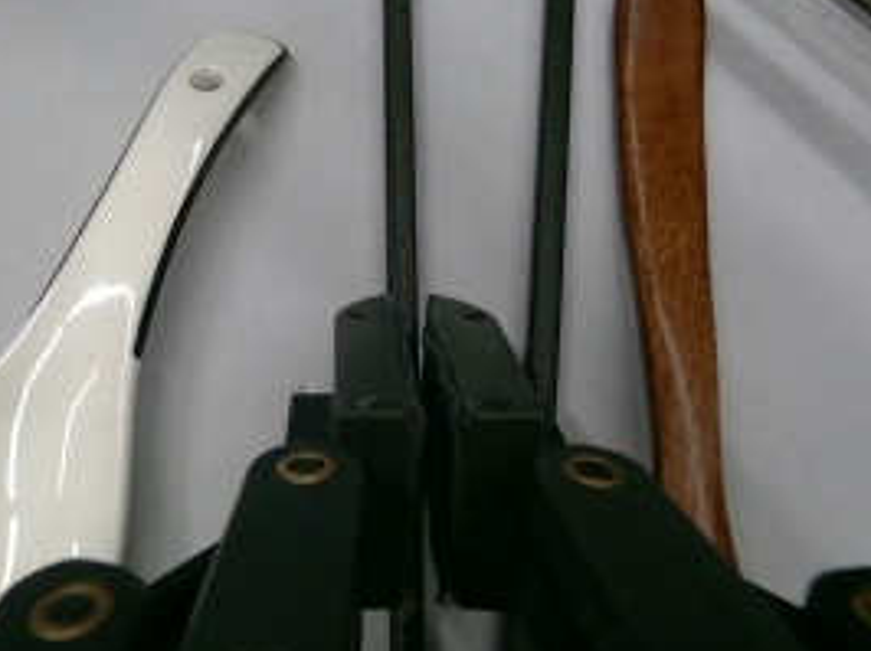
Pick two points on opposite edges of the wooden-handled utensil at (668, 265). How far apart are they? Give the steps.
Actual span: about 1.2 cm
Edge pixels: (632, 267), (707, 263)
Span in pixels = sqrt((707 - 632)^2 + (267 - 263)^2) = 75 px
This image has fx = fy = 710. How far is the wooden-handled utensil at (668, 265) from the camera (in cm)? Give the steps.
Distance = focal length * actual span / span in pixels = 710 * 1.2 / 75 = 11.4 cm
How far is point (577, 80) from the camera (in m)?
0.135
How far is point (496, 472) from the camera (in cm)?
7.0
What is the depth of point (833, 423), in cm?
10.9
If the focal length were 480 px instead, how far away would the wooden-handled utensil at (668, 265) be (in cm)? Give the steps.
Distance = focal length * actual span / span in pixels = 480 * 1.2 / 75 = 7.7 cm
